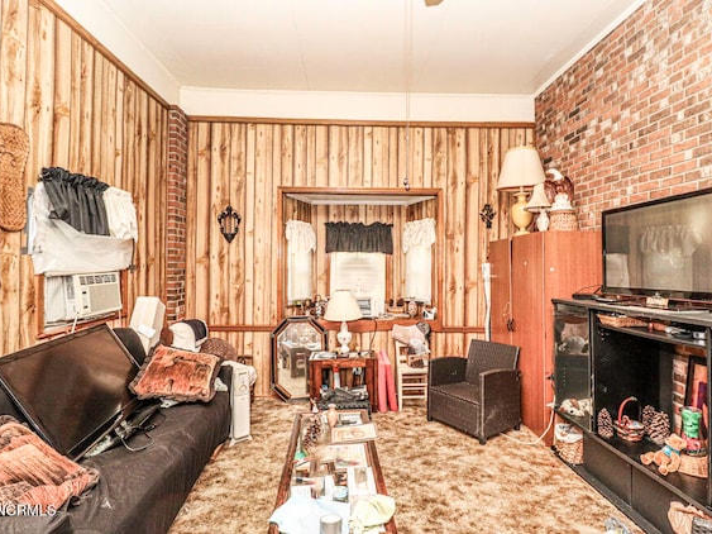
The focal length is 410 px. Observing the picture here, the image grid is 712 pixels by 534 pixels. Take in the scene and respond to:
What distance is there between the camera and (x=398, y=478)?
9.12ft

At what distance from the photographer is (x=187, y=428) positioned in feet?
7.90

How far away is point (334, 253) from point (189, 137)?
2351 millimetres

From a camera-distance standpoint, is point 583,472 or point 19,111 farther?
point 583,472

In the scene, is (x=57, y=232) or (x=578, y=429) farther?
(x=578, y=429)

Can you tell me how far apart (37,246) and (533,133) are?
15.3 feet

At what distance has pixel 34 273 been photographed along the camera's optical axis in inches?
92.6

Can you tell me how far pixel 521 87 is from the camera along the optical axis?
173 inches

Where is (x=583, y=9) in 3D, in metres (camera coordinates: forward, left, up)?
(3.06, -1.68, 1.90)

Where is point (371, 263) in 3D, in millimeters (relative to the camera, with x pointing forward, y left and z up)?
(5795, -211, 45)

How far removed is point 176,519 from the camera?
2300 mm

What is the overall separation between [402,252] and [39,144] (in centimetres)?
428

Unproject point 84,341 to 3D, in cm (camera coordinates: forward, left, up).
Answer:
(244, 165, -45)

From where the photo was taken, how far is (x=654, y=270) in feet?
8.33

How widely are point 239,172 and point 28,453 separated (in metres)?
3.38

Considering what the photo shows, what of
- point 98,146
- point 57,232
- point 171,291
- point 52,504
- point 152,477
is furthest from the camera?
point 171,291

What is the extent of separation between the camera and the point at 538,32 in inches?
132

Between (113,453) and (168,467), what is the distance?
32 cm

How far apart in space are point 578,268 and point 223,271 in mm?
3442

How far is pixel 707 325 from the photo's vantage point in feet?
6.23

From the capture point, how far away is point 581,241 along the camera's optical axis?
328 centimetres

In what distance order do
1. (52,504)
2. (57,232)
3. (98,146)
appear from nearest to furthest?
1. (52,504)
2. (57,232)
3. (98,146)

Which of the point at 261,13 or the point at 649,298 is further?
the point at 261,13
